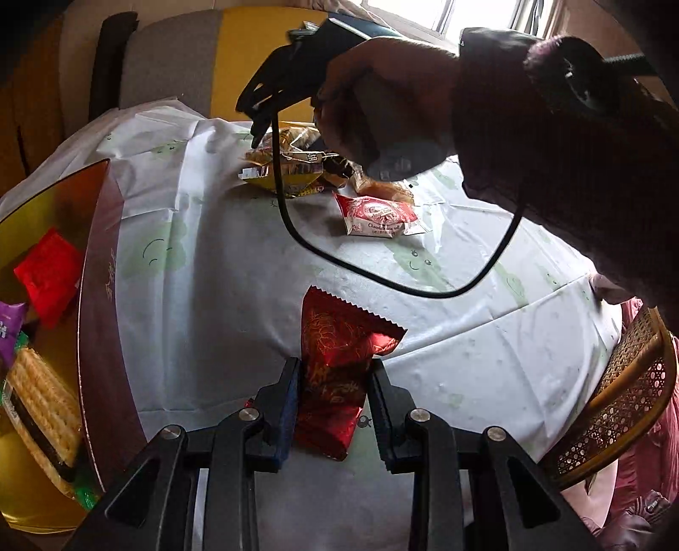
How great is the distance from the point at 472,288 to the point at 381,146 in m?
0.164

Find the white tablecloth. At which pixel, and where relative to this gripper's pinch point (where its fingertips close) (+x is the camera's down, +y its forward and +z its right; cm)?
[221,271], offset (-5.1, 3.2, -7.5)

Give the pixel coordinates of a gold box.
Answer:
(47, 237)

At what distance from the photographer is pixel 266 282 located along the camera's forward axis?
16.4cm

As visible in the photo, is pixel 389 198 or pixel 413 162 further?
pixel 389 198

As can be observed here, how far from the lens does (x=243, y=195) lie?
0.217 meters

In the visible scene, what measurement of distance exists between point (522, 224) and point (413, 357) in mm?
398

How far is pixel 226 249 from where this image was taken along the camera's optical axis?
0.574ft

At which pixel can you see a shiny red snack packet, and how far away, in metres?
(340,365), 0.107 metres

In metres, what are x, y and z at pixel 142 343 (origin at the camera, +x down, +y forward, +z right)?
(0.028, 0.120, -0.110)

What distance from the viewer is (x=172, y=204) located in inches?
7.56

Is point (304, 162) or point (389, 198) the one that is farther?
point (389, 198)

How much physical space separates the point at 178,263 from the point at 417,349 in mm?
174

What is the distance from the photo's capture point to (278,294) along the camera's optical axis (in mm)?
161

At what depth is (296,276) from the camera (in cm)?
17.3

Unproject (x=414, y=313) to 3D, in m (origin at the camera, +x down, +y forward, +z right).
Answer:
(0.012, 0.177, 0.057)

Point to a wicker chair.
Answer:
(615, 407)

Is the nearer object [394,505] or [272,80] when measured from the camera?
[394,505]

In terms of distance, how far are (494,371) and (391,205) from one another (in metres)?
0.171

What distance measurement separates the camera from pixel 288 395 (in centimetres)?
8.6

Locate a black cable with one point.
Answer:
[382,280]

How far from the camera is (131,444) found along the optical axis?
3.25 inches

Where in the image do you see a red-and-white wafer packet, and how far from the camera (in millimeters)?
[380,214], 219 millimeters
